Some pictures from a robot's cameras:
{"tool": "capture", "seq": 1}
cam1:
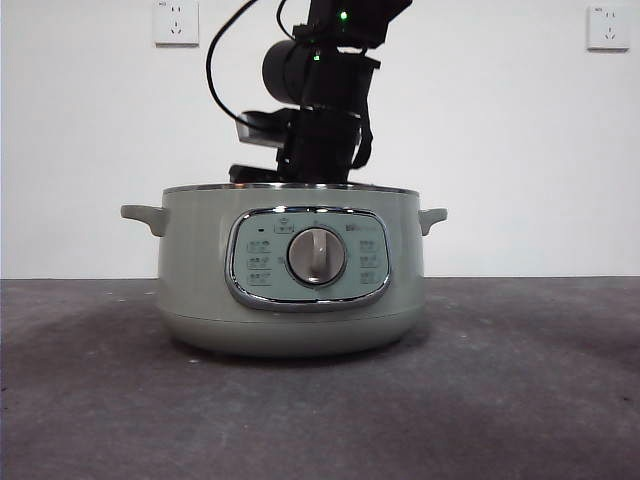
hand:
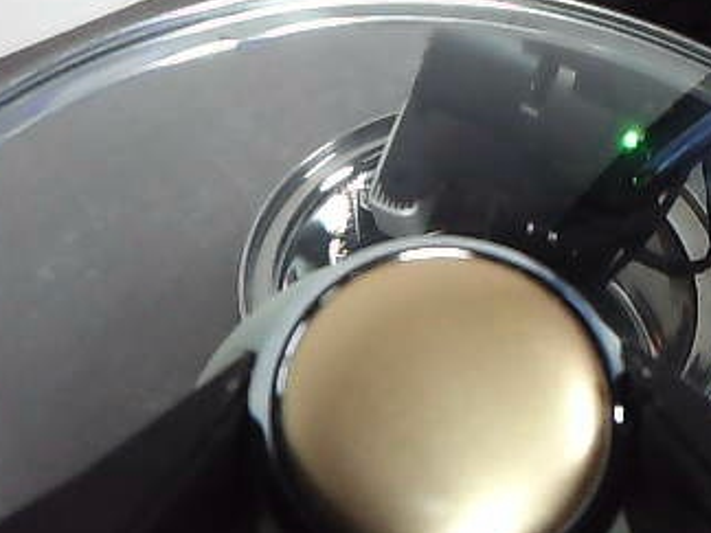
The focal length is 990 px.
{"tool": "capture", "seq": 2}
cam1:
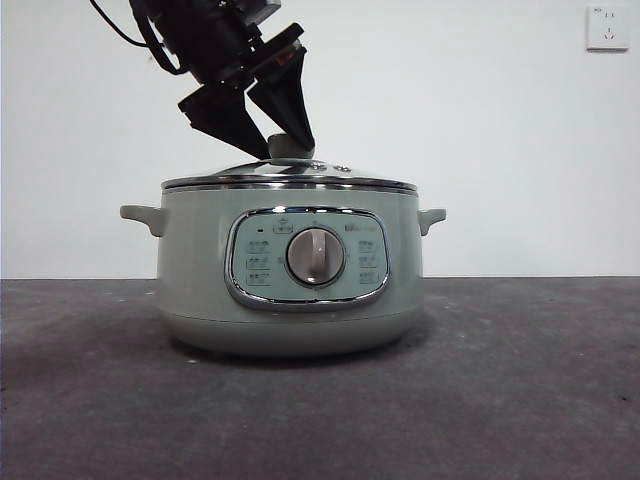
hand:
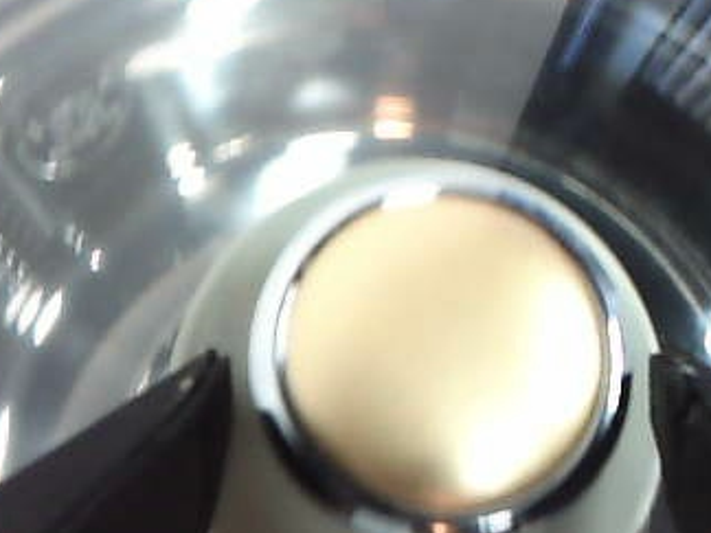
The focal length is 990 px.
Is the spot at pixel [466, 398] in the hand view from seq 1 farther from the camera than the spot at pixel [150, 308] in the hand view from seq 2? No
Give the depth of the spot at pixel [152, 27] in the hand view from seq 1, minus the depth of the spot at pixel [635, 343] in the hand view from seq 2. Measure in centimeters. 7.5
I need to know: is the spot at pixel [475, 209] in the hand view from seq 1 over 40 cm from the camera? No
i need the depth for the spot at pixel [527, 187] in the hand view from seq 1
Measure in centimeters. 26.7
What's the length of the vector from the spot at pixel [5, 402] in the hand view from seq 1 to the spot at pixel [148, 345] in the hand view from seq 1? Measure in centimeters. 7.8
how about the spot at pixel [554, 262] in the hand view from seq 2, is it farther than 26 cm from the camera No
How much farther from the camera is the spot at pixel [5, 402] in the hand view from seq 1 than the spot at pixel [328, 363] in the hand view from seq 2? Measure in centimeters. 42.2
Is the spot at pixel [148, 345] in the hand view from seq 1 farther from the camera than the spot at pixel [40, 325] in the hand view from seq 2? Yes
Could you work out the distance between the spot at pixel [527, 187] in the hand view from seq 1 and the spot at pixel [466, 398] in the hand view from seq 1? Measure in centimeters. 16.7
